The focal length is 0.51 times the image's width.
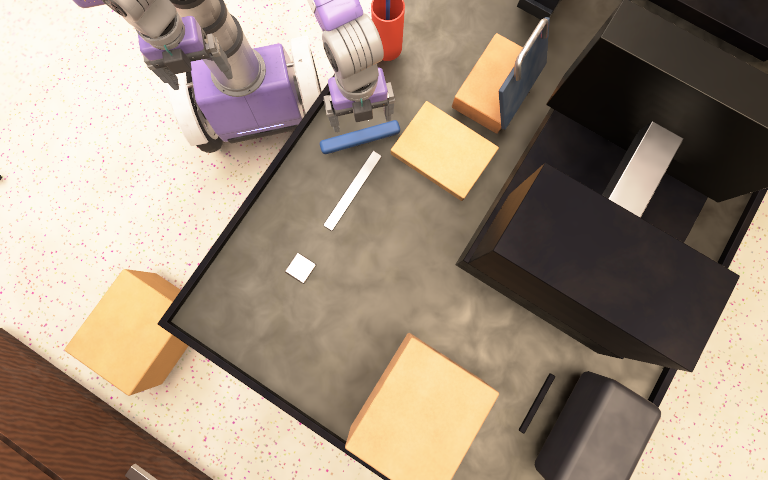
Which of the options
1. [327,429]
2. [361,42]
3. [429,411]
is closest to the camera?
[361,42]

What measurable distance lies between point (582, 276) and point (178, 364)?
1.621 m

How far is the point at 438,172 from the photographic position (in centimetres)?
86.1

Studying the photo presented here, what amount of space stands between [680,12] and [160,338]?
180.7 cm

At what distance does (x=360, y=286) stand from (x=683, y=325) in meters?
0.548

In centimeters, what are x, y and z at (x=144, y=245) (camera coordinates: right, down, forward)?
(-102.6, 2.4, 173.2)

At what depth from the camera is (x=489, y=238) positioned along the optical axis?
687 millimetres

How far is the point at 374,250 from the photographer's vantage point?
860 mm

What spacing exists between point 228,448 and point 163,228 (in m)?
0.948

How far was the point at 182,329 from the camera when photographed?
83.2 centimetres

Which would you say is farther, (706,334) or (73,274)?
(73,274)

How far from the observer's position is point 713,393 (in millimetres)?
1634

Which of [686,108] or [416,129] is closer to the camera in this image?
[686,108]

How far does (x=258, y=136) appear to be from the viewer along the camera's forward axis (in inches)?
65.32

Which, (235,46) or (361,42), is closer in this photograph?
(361,42)

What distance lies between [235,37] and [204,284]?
0.823 meters

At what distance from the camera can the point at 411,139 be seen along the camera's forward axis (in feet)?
2.865

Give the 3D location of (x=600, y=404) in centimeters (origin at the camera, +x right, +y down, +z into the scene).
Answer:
(38.0, 28.8, 70.9)

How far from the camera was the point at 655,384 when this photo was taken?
32.09 inches

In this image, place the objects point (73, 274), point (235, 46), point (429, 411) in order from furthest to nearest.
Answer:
point (73, 274) → point (235, 46) → point (429, 411)

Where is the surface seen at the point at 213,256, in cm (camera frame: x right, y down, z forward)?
(-35.5, 3.4, 84.3)

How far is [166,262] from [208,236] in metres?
0.205

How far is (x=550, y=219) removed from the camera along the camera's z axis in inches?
23.42
